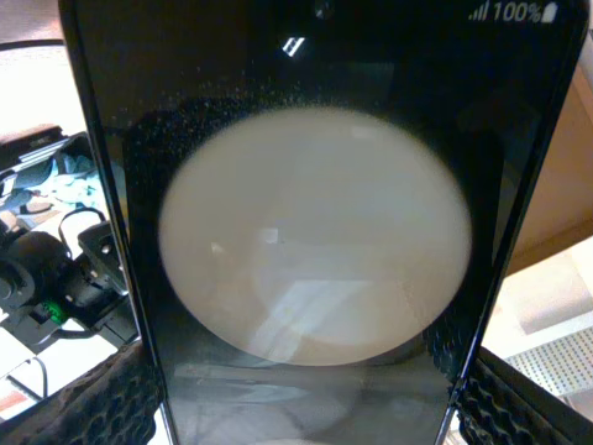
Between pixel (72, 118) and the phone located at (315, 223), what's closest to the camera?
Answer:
The phone located at (315, 223).
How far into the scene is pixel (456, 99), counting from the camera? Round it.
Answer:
~6 centimeters.
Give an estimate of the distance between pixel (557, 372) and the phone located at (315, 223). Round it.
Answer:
~256 centimeters.
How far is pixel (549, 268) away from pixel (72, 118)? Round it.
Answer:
~235 centimeters.
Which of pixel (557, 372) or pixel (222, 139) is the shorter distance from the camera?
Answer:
Pixel (222, 139).
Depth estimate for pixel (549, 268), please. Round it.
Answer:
~214 centimeters.
